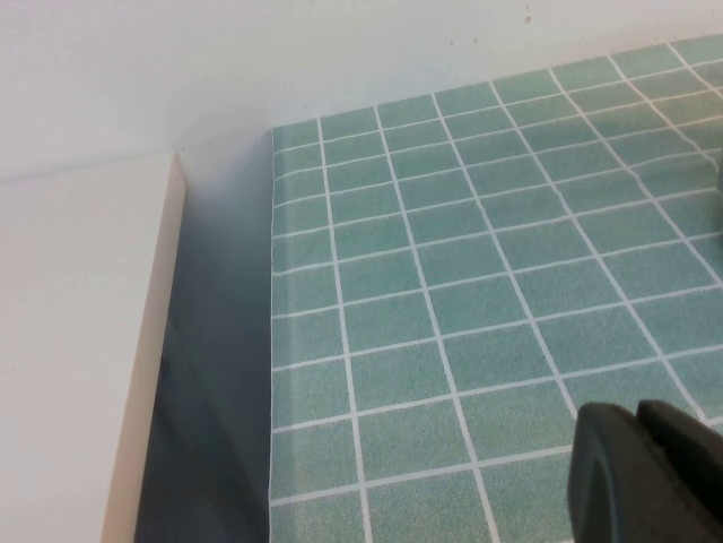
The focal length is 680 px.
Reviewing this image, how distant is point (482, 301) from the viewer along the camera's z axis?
0.368 m

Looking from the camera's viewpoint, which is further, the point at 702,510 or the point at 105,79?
the point at 105,79

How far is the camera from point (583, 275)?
1.215 ft

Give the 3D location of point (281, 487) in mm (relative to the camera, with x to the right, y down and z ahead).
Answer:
(-33, 91, 300)

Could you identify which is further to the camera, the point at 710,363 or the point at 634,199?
the point at 634,199

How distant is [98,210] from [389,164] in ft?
0.733

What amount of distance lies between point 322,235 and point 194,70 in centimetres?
19.1

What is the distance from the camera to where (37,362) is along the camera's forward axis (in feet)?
1.308

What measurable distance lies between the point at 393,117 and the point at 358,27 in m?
0.072

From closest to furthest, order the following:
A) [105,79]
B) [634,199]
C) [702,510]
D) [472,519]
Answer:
[702,510], [472,519], [634,199], [105,79]

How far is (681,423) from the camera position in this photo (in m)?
0.101

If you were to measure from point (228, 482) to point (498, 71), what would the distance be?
551mm

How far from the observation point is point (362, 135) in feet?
1.755

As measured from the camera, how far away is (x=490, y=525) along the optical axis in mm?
270

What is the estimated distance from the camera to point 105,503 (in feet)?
1.030

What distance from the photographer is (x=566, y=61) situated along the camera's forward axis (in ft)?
1.844

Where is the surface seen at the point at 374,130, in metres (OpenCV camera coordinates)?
(0.013, -0.118, 0.537)
